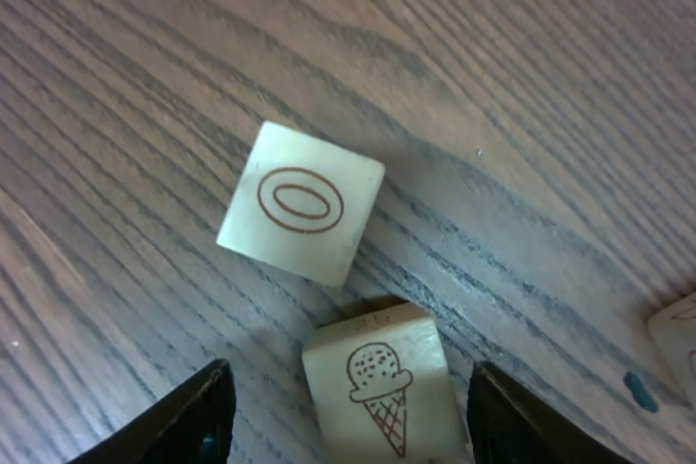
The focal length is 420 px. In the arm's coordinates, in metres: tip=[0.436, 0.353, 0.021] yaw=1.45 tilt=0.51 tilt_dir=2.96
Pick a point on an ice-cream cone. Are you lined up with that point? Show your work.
Ice-cream cone: pixel (379, 380)
Where the gripper would land: (348, 383)
Offset right in the image ~ 0.006 m
Offset up in the image ~ 0.003 m
Image right, in the arm's axes = (cos(yaw), sin(yaw)) = (cos(1.45), sin(1.45)) = (0.121, 0.993)
Image up, in the arm's axes = (-sin(yaw), cos(yaw)) = (-0.993, 0.121)
Move = offset right * image right + offset up * image up = 0.006 * (0.121, 0.993) + 0.003 * (-0.993, 0.121) = (-0.002, 0.006) m
New position = tip + move = (0.436, 0.353) + (-0.002, 0.006) = (0.434, 0.359) m
Distance to move = sqrt((-0.002)**2 + 0.006**2) = 0.006 m
Lined up (within 0.02 m)? 0.006 < 0.02, so yes
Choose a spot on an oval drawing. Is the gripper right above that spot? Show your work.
Oval drawing: pixel (302, 203)
Where the gripper would land: (348, 383)
Offset right in the image ~ -0.011 m
Offset up in the image ~ 0.041 m
Image right, in the arm's axes = (cos(yaw), sin(yaw)) = (cos(1.45), sin(1.45)) = (0.121, 0.993)
Image up, in the arm's axes = (-sin(yaw), cos(yaw)) = (-0.993, 0.121)
Move = offset right * image right + offset up * image up = -0.011 * (0.121, 0.993) + 0.041 * (-0.993, 0.121) = (-0.042, -0.006) m
New position = tip + move = (0.436, 0.353) + (-0.042, -0.006) = (0.394, 0.347) m
Distance to move = sqrt((-0.042)**2 + (-0.006)**2) = 0.042 m
Lined up (within 0.02 m)? 0.042 >= 0.02, so no
